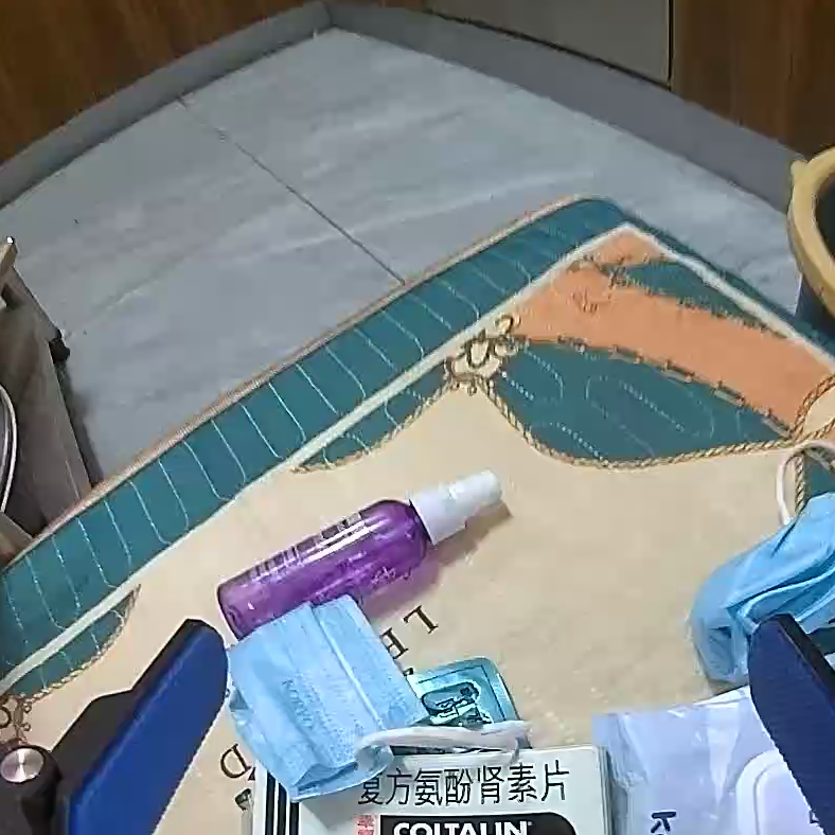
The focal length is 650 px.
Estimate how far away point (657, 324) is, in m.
0.333
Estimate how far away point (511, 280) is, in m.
0.361
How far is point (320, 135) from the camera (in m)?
1.015
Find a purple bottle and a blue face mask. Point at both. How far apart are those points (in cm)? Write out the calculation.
Purple bottle: at (380, 545), depth ≈ 25.5 cm
Blue face mask: at (316, 682), depth ≈ 21.3 cm
Offset across the image ≈ 4.7 cm
Depth offset = 25.5 - 21.3 = 4.2 cm
Total distance = √(offset across the image² + depth offset²) = √(4.7² + 4.2²) = 6.3 cm
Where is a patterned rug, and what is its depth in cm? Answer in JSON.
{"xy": [634, 396], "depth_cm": 31.1}
